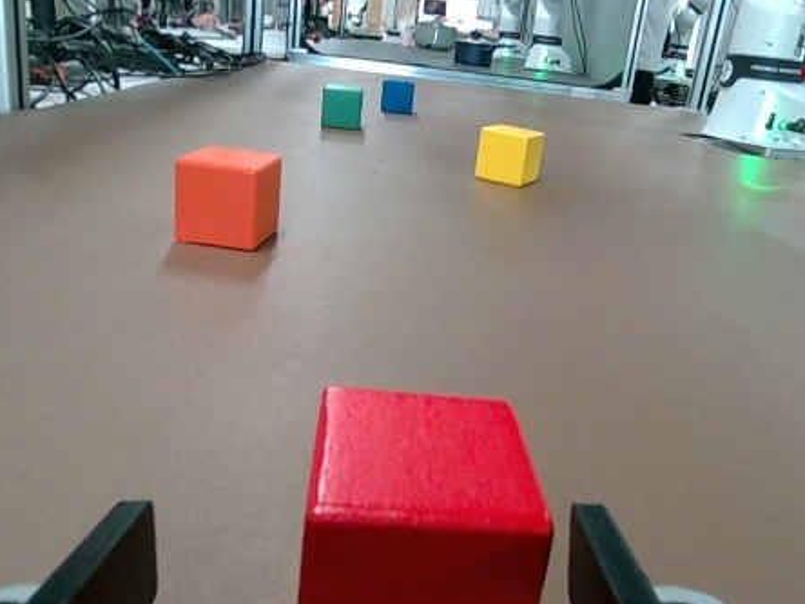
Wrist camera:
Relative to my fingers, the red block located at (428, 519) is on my right.
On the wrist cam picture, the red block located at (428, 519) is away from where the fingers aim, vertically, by 1.3cm up.
